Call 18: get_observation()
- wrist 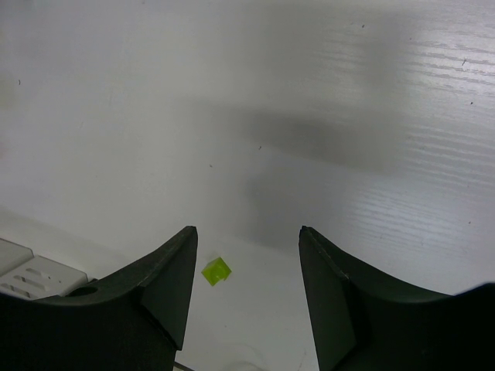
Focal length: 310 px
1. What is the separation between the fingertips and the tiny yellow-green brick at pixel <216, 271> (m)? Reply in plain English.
Around 0.110 meters to the tiny yellow-green brick at pixel <216, 271>.
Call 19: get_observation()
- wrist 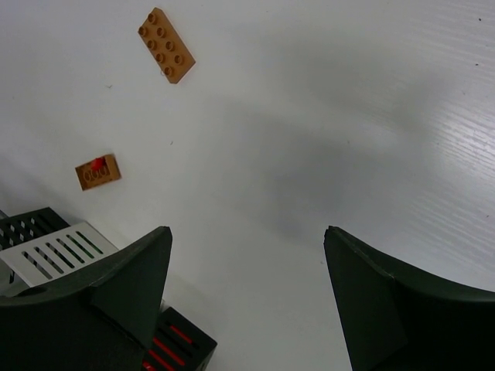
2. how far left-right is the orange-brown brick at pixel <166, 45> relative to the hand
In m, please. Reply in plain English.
Maybe 0.076 meters left.
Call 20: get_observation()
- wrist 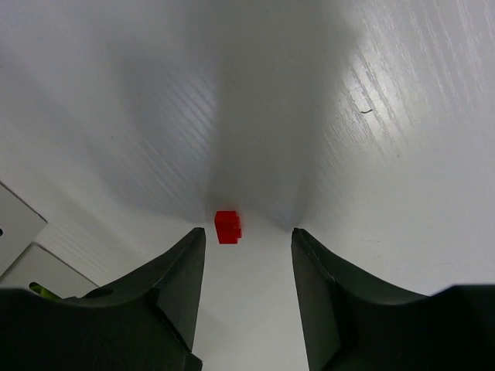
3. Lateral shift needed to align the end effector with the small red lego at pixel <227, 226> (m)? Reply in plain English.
It's 0.010 meters left.
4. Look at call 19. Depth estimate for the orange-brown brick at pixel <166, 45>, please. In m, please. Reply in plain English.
Roughly 0.283 meters from the viewpoint.
